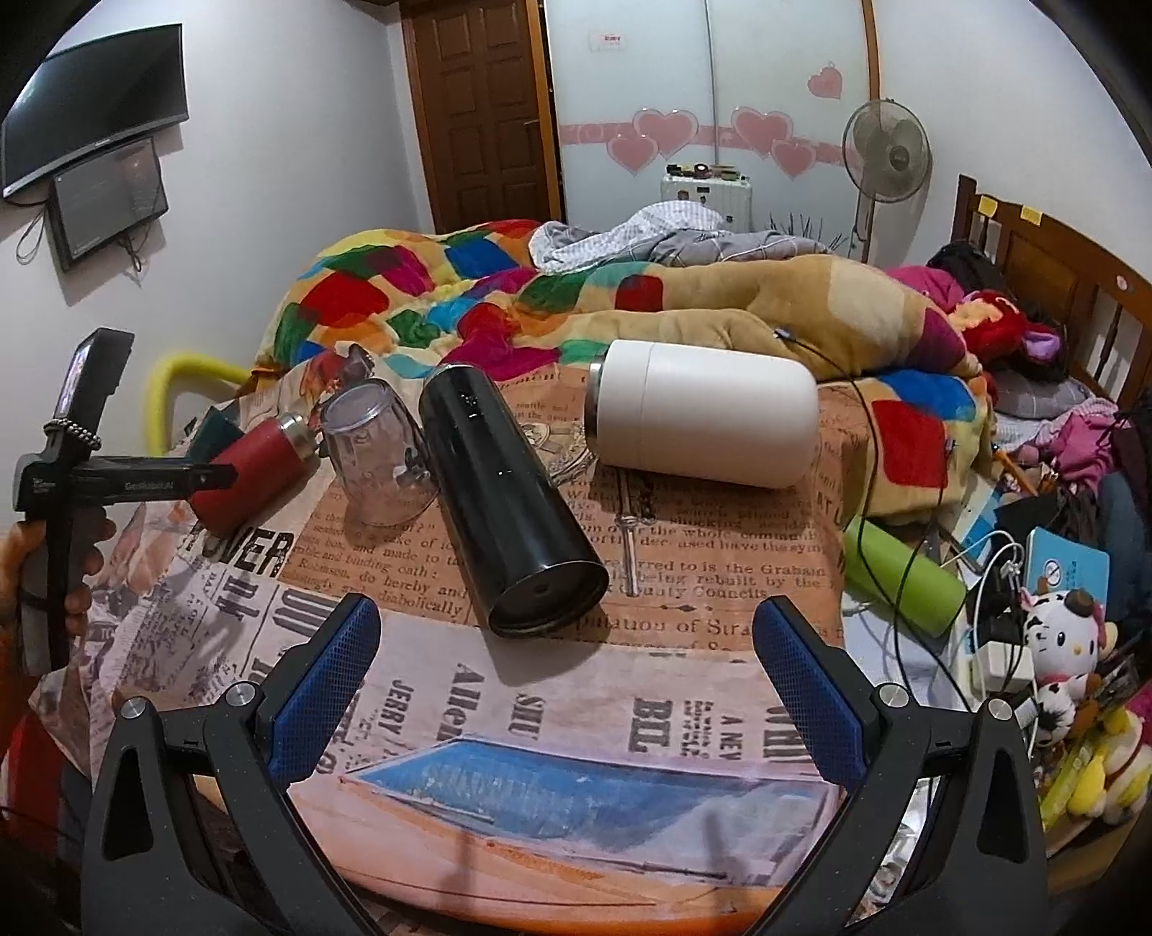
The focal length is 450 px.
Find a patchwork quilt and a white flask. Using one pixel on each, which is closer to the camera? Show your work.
Patchwork quilt: pixel (576, 302), depth ≈ 70.6 cm
White flask: pixel (705, 425), depth ≈ 23.9 cm
Comparison: 23.9 < 70.6
Closer to the camera: white flask
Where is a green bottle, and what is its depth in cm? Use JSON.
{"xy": [894, 572], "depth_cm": 33.9}
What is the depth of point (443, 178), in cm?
227.5
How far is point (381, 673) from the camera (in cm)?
21.7
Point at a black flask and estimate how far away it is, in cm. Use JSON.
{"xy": [511, 504], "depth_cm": 21.6}
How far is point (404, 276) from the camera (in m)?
0.79
